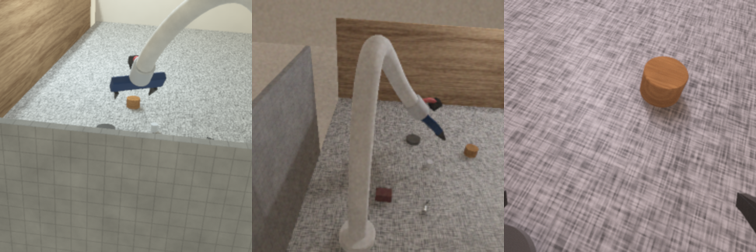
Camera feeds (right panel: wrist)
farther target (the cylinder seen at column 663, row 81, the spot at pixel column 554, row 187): the cylinder seen at column 663, row 81
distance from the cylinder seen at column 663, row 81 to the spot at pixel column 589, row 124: 86 millimeters
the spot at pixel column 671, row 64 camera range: 229 millimeters
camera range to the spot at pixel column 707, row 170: 209 millimeters
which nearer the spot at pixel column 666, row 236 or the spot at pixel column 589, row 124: the spot at pixel column 666, row 236
